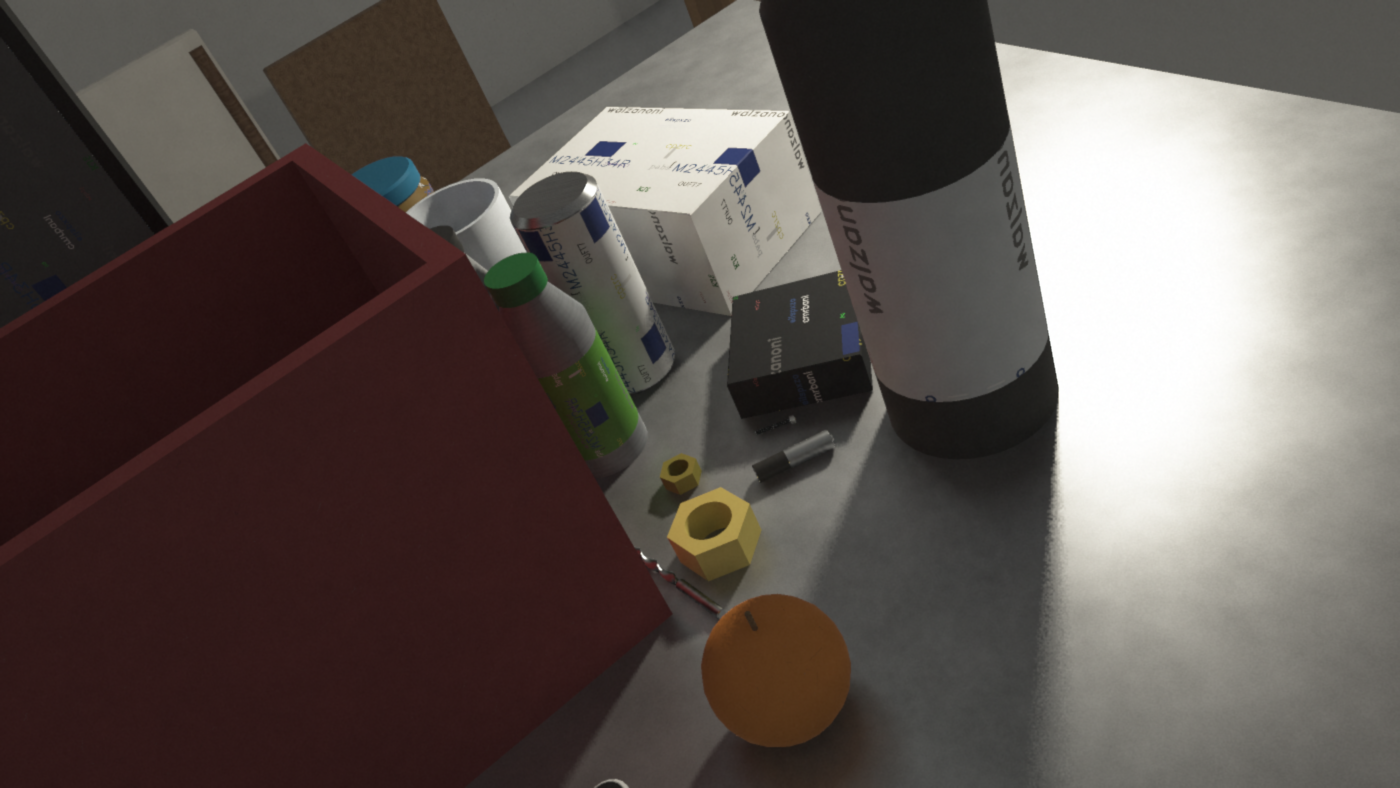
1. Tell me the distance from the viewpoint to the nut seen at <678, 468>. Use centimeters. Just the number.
61.4
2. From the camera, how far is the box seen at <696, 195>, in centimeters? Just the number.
67.6
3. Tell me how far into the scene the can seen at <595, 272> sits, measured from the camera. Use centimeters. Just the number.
62.5
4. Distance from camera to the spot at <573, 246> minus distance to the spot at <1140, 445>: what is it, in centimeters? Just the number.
9.0
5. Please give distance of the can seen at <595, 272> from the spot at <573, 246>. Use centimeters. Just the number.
2.1
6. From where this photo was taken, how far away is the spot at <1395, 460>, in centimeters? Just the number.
47.0
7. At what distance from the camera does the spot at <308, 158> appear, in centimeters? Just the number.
54.0
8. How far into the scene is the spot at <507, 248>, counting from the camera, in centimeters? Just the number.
71.6
